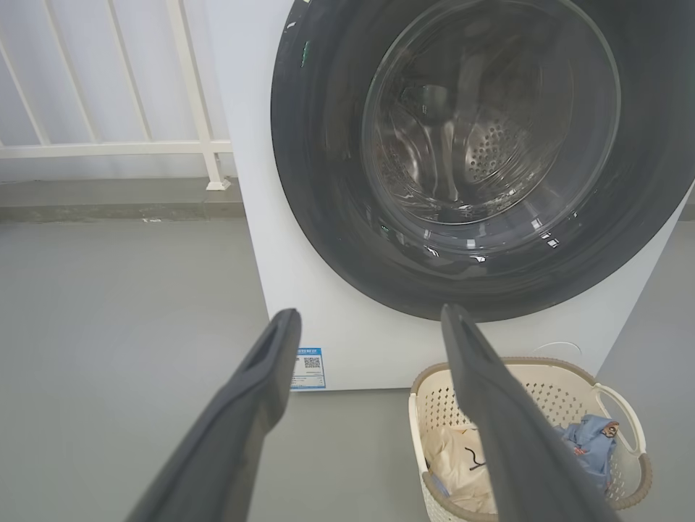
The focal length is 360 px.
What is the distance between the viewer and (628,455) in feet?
1.34

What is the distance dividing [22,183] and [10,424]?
1.00 metres

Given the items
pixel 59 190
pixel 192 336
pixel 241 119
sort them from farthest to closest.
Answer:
pixel 59 190, pixel 192 336, pixel 241 119

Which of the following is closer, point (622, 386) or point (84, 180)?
point (622, 386)

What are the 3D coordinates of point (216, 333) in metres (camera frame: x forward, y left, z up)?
(0.782, 0.273, -0.154)

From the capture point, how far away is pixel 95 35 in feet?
3.17

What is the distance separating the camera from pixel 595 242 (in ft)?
1.36

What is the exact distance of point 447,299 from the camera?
1.533 feet

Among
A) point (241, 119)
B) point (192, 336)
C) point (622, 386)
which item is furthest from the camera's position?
point (192, 336)

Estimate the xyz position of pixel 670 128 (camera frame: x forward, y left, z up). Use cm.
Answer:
(33.7, -34.4, 14.1)

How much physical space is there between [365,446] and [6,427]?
0.59 metres

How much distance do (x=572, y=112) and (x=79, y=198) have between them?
137.5 cm

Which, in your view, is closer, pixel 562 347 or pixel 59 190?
pixel 562 347

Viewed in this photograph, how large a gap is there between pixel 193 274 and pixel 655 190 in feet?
3.20

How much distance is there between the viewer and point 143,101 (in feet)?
3.50

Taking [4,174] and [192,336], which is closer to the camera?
[192,336]

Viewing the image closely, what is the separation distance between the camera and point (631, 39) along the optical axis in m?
0.30

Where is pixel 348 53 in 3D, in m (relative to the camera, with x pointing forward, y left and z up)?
(0.332, -0.001, 0.196)

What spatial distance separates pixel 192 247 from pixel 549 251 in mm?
968

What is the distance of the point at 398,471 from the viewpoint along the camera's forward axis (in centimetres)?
52.5

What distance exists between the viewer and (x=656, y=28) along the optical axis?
0.29m

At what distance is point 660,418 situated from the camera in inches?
21.85

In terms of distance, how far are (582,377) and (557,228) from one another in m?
0.24
